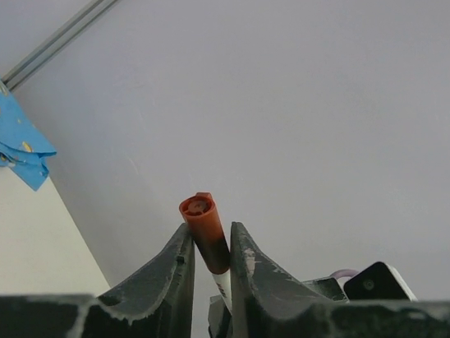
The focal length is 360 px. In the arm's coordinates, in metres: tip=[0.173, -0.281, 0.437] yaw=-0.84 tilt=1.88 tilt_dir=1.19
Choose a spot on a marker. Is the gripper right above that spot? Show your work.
Marker: at (197, 206)
Where the gripper would land: left of the picture
Offset right in the picture ≈ -0.017 m (measured parallel to the ground, though from here the point appears right of the landing spot)
Offset up in the picture ≈ -0.018 m
Picture right, in the arm's axes = (cos(yaw), sin(yaw)) = (cos(-0.84), sin(-0.84)) = (0.667, -0.745)
Picture up, in the arm's axes = (-sin(yaw), cos(yaw)) = (0.745, 0.667)
Move = offset right × picture right + offset up × picture up = -0.017 × (0.667, -0.745) + (-0.018) × (0.745, 0.667) = (-0.025, 0.001) m
New position = tip + move = (0.173, -0.281) + (-0.025, 0.001) = (0.148, -0.280) m
Distance to move = √((-0.025)² + 0.001²) = 0.025 m
Lined up (within 0.02 m)? 0.025 ≥ 0.02, so no
